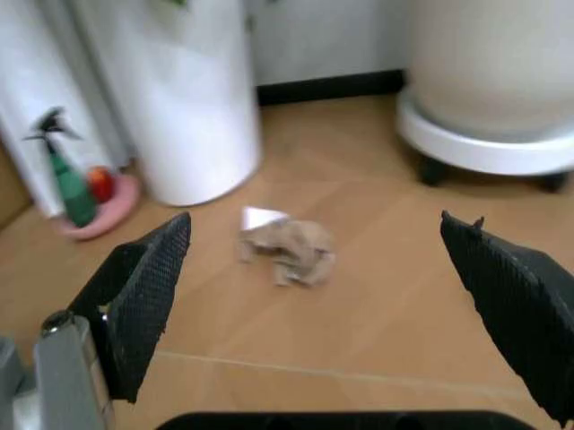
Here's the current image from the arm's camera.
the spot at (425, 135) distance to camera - 24.9 inches
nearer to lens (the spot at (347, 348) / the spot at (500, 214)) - the spot at (347, 348)
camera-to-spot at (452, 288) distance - 19.3 inches
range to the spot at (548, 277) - 3.1 inches
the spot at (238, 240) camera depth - 26.0 inches
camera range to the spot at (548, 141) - 20.9 inches
